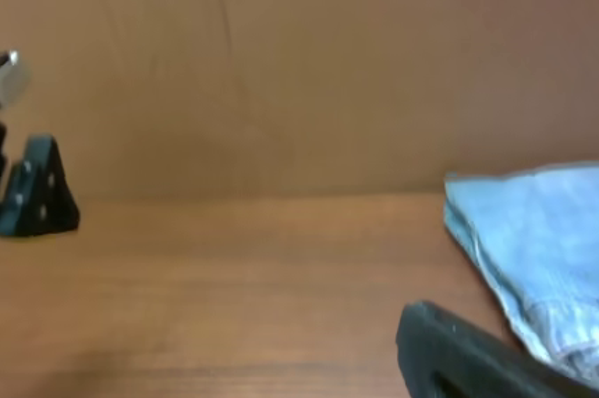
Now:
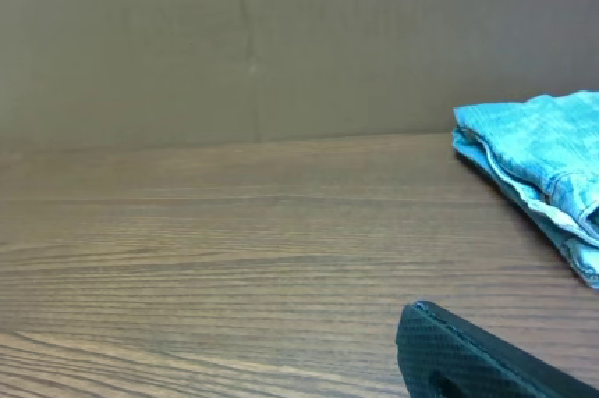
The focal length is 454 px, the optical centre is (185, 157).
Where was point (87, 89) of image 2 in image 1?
[87, 154]
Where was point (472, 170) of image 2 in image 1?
[461, 252]
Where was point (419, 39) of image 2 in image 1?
[412, 115]
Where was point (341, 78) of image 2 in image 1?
[337, 146]
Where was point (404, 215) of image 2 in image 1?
[399, 309]
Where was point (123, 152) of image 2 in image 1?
[128, 207]
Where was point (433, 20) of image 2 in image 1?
[426, 98]
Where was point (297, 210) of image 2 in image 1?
[300, 299]
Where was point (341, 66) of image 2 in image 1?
[337, 136]
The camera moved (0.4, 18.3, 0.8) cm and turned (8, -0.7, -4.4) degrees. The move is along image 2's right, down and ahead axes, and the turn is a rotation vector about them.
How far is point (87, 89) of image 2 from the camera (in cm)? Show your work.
Match in image 1: (87, 154)
Lens distortion: small
Without the rotation = (87, 154) rotated by (-8, 0.7, 4.4) degrees = (90, 210)
Parallax in y = 210 − 89 = 121 px
Pixels from centre = 210 − 157 = 53 px
Depth = (focal length × move down − pixels from centre × move ahead) ÷ parallax = (454 × 18.3 − 53 × 0.8) ÷ 121 = (8308.2 − 42.4) ÷ 121 = 8265.8 ÷ 121 = 68.3 cm
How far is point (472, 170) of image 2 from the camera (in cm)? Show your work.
Match in image 1: (461, 252)
Lens distortion: small
Without the rotation = (461, 252) rotated by (-8, 0.7, 4.4) degrees = (470, 344)
Parallax in y = 344 − 170 = 174 px
Pixels from centre = 344 − 157 = 187 px
Depth = (focal length × move down − pixels from centre × move ahead) ÷ parallax = (454 × 18.3 − 187 × 0.8) ÷ 174 = (8308.2 − 149.6) ÷ 174 = 8158.6 ÷ 174 = 46.9 cm
